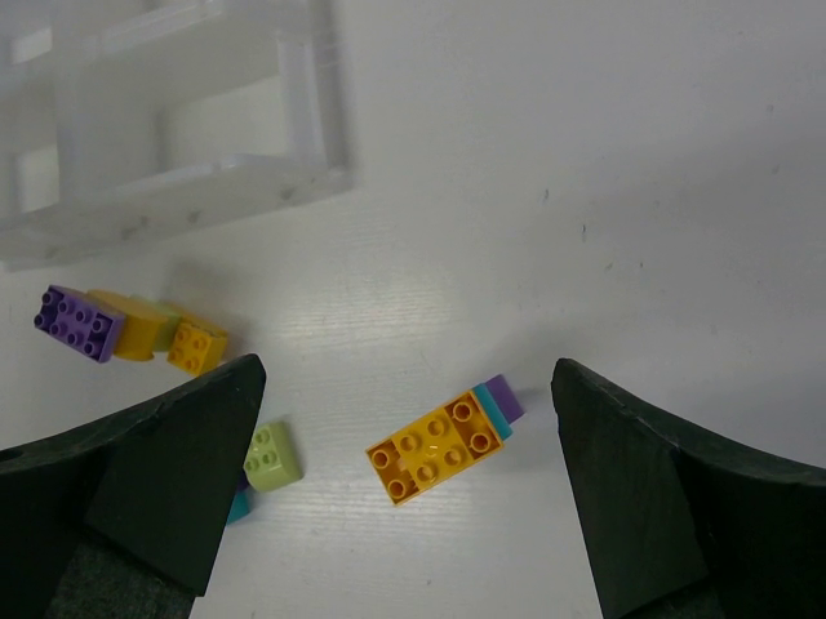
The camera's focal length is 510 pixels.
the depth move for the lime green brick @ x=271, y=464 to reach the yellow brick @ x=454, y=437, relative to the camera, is closer
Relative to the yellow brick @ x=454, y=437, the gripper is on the left.
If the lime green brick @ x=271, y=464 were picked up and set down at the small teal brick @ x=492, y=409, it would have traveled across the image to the right.
